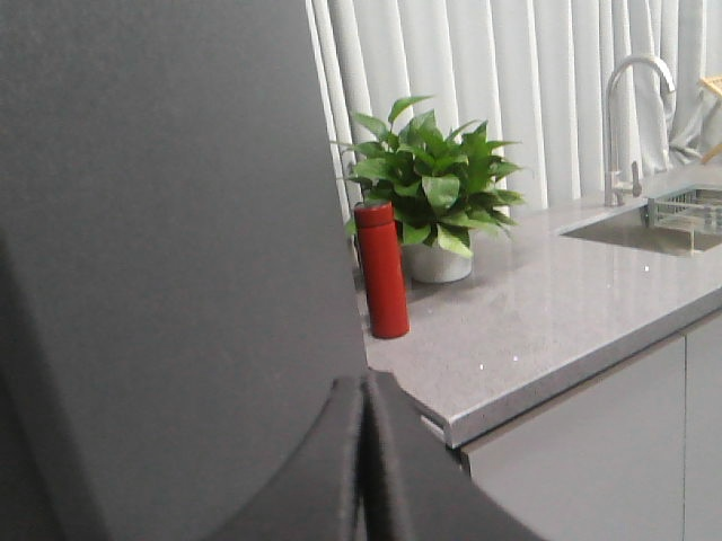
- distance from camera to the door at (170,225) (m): 0.41
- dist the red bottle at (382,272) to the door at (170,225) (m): 0.58
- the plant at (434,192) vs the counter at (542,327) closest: counter
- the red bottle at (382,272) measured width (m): 0.07
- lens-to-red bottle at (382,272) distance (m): 0.96
